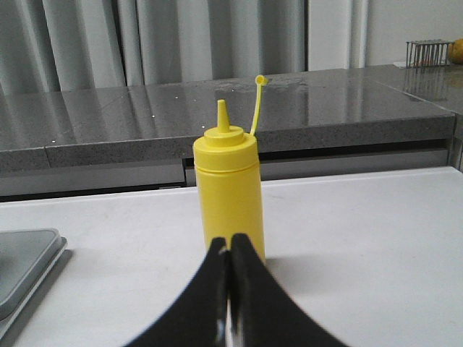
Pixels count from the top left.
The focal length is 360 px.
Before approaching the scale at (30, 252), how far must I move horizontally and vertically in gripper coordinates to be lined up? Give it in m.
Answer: It's 0.240m to the left and 0.175m down in the gripper's frame.
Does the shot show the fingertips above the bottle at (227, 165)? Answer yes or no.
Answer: No.
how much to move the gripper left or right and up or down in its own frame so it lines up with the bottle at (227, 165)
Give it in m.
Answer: Move 0.006m to the left and 0.040m down.
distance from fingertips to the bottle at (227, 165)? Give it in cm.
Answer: I'd put it at 19.9cm.
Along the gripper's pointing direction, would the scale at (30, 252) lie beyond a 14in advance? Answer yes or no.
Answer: No
